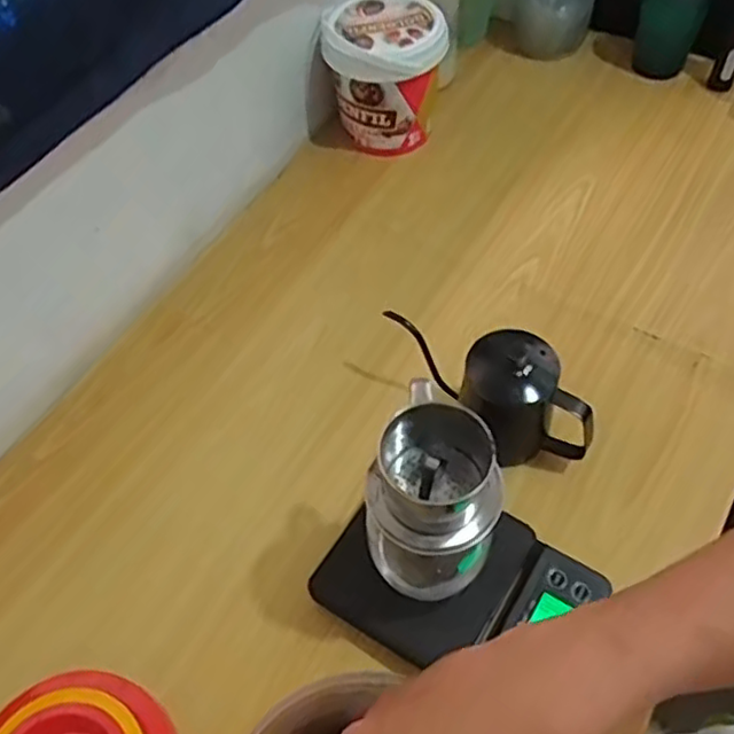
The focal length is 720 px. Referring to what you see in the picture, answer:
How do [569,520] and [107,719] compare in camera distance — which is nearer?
[107,719]

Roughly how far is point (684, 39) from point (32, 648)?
0.928 meters

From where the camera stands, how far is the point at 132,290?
68.9 centimetres

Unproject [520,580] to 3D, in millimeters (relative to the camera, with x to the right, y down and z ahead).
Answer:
(113, 159, 533)

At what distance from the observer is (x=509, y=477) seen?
60.8 centimetres

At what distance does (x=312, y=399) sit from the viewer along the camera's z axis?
2.179ft

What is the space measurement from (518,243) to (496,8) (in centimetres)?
34.8

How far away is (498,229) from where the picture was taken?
30.87 inches

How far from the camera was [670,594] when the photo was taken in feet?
1.032

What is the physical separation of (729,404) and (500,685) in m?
0.428

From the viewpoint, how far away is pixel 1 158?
0.512m

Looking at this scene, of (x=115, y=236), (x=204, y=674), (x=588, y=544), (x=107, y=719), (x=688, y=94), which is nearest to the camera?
(x=107, y=719)

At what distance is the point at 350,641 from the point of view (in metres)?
0.531

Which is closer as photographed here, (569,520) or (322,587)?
(322,587)

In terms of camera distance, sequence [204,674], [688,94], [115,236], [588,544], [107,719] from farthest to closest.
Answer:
[688,94], [115,236], [588,544], [204,674], [107,719]

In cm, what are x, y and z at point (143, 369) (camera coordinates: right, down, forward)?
(-20.9, 0.3, 67.8)

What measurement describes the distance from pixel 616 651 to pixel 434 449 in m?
0.175

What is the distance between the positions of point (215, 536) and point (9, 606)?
17.1 centimetres

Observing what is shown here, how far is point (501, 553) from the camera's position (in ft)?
1.767

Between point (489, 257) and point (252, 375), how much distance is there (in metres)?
0.281

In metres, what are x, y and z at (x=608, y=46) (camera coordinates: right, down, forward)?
(0.307, -0.407, 0.925)

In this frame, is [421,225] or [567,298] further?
[421,225]

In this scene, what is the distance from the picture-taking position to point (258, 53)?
685 mm
